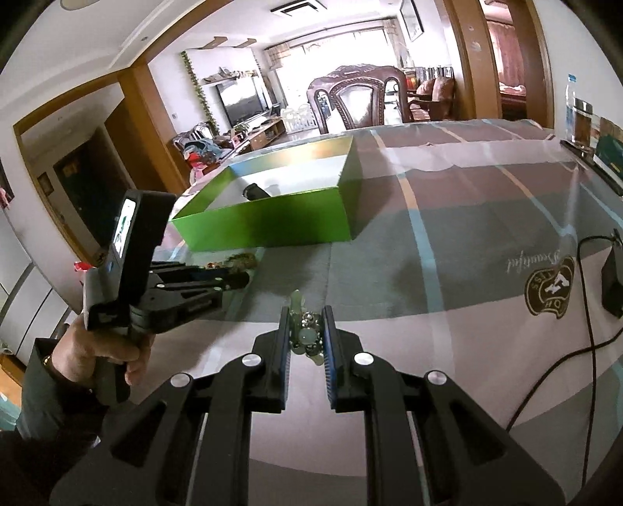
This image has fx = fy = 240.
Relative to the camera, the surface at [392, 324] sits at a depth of 7 inches.
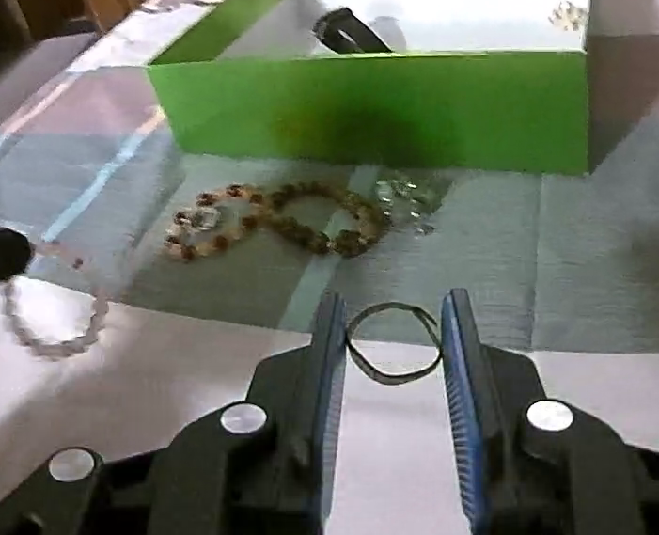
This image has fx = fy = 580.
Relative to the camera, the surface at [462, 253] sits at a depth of 11 inches.
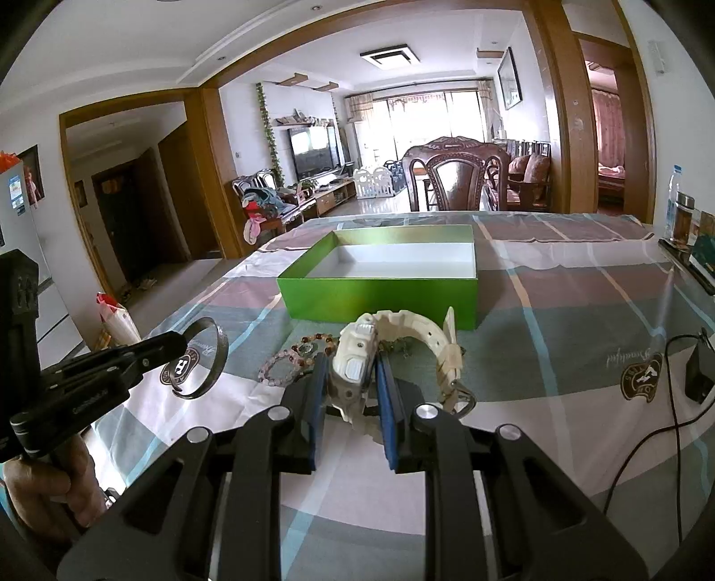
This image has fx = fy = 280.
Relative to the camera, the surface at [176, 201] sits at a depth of 133 inches.
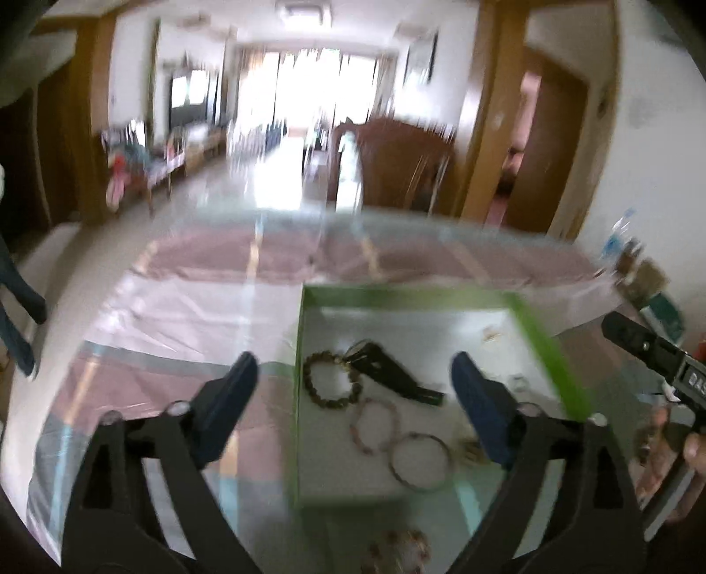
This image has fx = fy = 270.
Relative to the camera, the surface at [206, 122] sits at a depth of 146 inches.
